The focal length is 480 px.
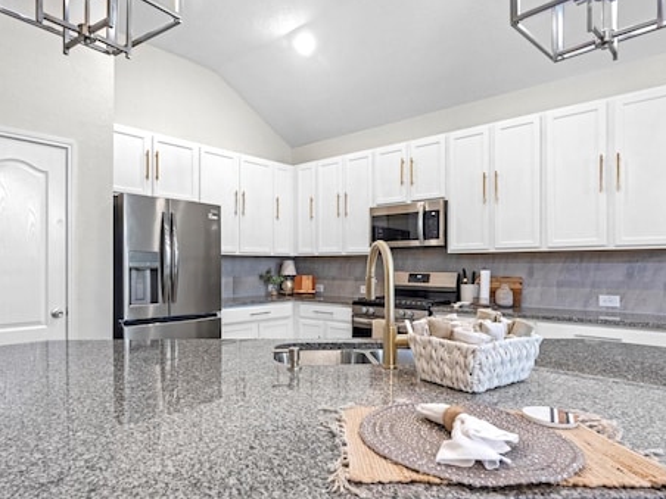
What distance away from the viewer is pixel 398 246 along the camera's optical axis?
14.2ft

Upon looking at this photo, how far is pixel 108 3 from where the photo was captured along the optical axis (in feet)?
4.57

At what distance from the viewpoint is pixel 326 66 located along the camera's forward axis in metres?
4.41

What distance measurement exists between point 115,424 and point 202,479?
0.30 m

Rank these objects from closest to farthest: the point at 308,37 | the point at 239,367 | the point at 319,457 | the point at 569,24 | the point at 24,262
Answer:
the point at 319,457
the point at 239,367
the point at 24,262
the point at 569,24
the point at 308,37

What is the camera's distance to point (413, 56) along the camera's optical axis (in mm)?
4046

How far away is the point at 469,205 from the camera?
393 centimetres

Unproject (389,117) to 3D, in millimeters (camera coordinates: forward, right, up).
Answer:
(4727, 532, 1280)

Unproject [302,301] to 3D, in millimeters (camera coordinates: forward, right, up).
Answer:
(4803, -319, -525)

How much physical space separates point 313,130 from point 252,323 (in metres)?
2.22

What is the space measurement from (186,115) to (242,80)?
2.46ft

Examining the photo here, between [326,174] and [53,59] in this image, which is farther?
[326,174]

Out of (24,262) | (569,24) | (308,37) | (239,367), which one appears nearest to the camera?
(239,367)

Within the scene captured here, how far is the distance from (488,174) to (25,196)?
327 cm

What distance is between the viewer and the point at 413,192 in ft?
14.0

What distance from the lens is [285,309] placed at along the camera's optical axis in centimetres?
475

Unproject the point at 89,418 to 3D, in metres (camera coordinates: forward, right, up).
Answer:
(0.92, -0.49, -0.34)

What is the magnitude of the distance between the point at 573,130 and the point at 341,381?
297 centimetres

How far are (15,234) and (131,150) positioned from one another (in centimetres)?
122

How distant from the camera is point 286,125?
5.29 metres

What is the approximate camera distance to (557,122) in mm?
3513

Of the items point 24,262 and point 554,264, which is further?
point 554,264

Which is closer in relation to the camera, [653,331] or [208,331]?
[653,331]
